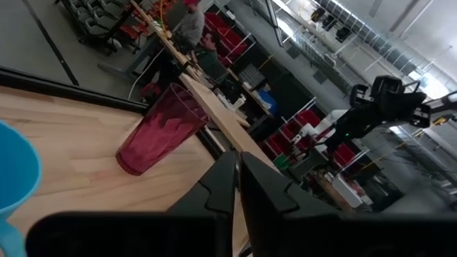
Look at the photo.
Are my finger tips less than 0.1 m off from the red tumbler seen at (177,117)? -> No
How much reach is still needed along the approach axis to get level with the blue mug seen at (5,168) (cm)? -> 7.2 cm
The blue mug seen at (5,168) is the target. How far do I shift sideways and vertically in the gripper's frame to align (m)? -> 0.176 m left / 0.046 m down
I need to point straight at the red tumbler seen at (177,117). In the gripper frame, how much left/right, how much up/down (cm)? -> 7.0 cm left / 7.0 cm down
